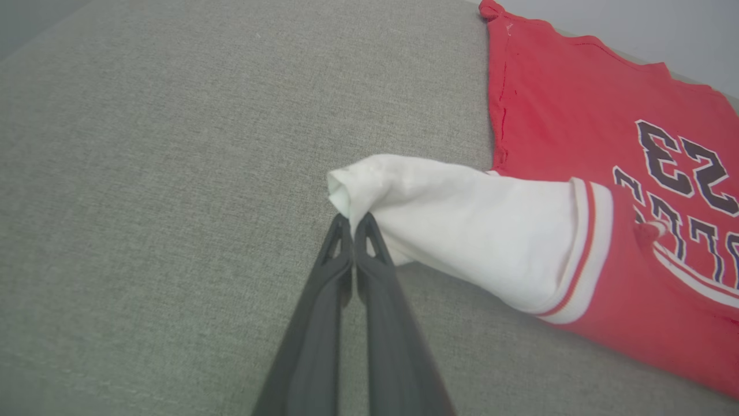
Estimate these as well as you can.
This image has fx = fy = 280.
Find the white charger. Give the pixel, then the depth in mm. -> I can't answer that: there isn't a white charger in the photo.
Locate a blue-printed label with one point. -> No blue-printed label in view, so I can't say.
